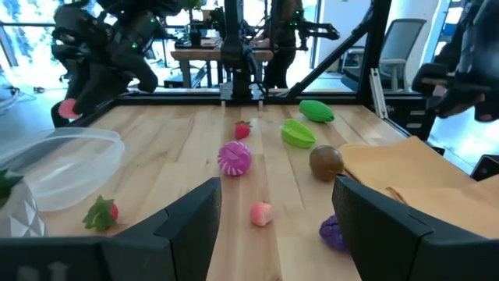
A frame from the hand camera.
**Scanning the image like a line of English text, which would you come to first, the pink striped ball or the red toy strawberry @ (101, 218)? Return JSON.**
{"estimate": "the red toy strawberry"}

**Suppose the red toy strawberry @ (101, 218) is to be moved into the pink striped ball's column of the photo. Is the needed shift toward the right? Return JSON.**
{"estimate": "yes"}

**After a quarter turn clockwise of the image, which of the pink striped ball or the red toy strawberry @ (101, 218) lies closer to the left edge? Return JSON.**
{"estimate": "the red toy strawberry"}

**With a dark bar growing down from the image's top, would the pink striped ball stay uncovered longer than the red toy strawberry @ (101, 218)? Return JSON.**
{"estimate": "no"}

